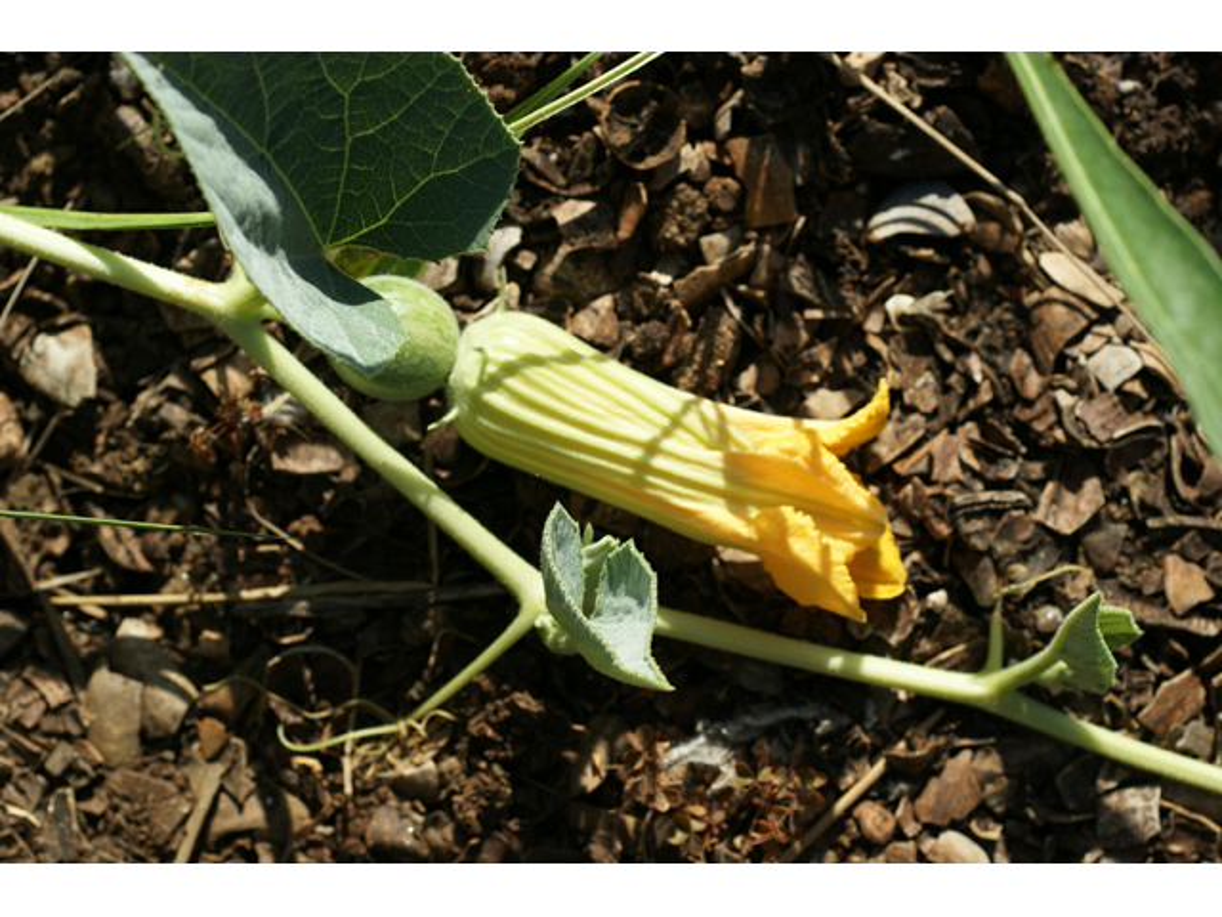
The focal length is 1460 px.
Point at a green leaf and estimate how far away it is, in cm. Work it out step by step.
Pixel: (337, 170)
Edge pixels: (126, 56), (489, 232)
Span in pixels = √((489 − 126)² + (232 − 56)²) = 403 px
Real span ≈ 6.9 cm
Depth = focal length × real span ÷ span in pixels = 1460 × 6.9 ÷ 403 = 25.0 cm
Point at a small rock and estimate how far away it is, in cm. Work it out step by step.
Pixel: (153, 677)
Edge pixels: (126, 619), (176, 730)
Span in pixels = √((176 − 126)² + (730 − 619)²) = 122 px
Real span ≈ 2.7 cm
Depth = focal length × real span ÷ span in pixels = 1460 × 2.7 ÷ 122 = 32.3 cm
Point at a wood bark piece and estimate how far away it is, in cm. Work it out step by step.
Pixel: (764, 180)
Edge pixels: (747, 138), (779, 224)
Span in pixels = √((779 − 747)² + (224 − 138)²) = 92 px
Real span ≈ 2.0 cm
Depth = focal length × real span ÷ span in pixels = 1460 × 2.0 ÷ 92 = 31.7 cm
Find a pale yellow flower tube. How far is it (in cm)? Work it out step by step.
Pixel: (680, 457)
Edge pixels: (459, 362), (898, 553)
Span in pixels = √((898 − 459)² + (553 − 362)²) = 479 px
Real span ≈ 9.7 cm
Depth = focal length × real span ÷ span in pixels = 1460 × 9.7 ÷ 479 = 29.6 cm
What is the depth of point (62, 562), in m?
0.335
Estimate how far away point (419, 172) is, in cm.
26.0
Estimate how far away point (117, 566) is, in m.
0.332
